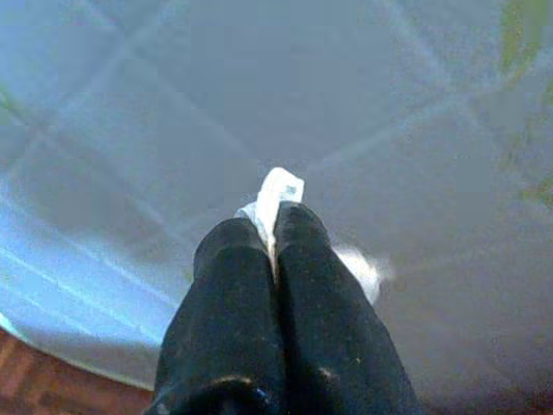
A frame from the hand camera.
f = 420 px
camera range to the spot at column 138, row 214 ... 31.0 centimetres
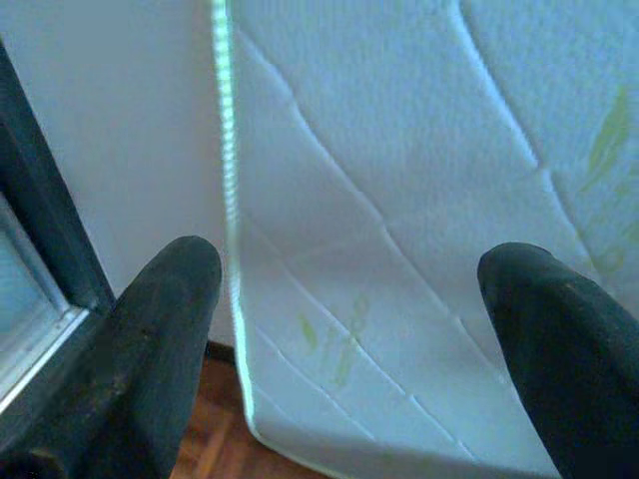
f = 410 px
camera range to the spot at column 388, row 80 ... 21.4 centimetres
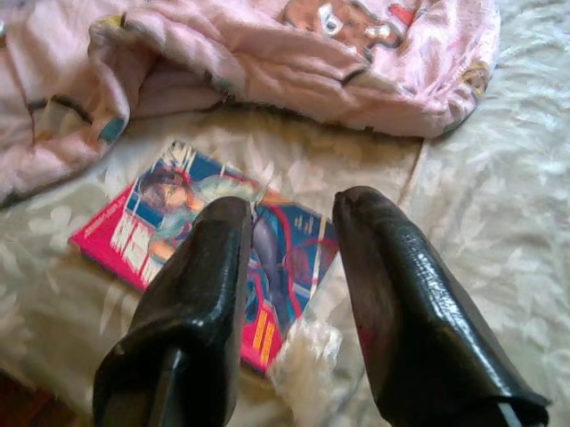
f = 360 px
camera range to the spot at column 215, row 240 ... 6.9 centimetres
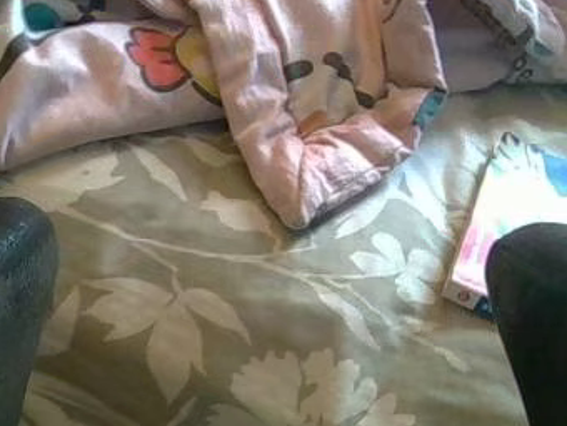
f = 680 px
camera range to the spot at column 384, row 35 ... 44.3 centimetres
